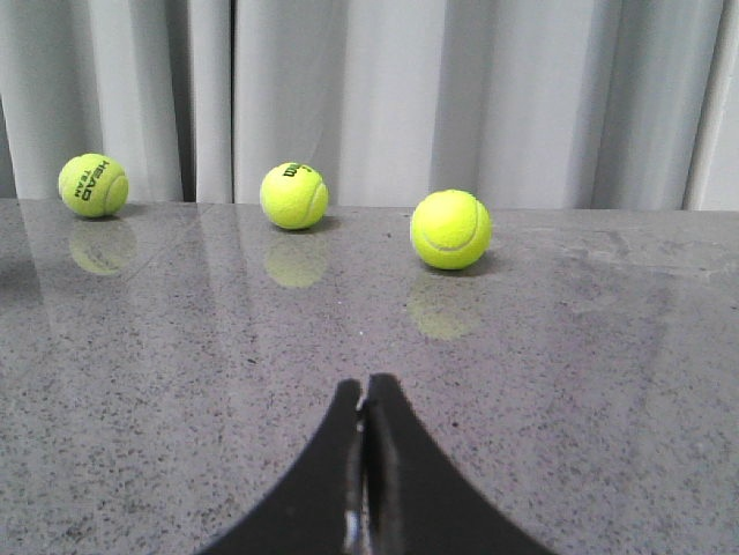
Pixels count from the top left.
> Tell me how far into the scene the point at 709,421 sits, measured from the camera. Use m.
0.290 meters
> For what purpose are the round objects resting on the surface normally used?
Playing tennis
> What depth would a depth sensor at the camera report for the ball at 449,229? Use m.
0.456 meters
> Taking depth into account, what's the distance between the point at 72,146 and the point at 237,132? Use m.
0.211 meters
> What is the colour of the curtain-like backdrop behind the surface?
The backdrop is a pale greyish white.
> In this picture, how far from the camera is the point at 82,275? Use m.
0.456 meters
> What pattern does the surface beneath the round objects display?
The surface has a fine, speckled pattern resembling granite.
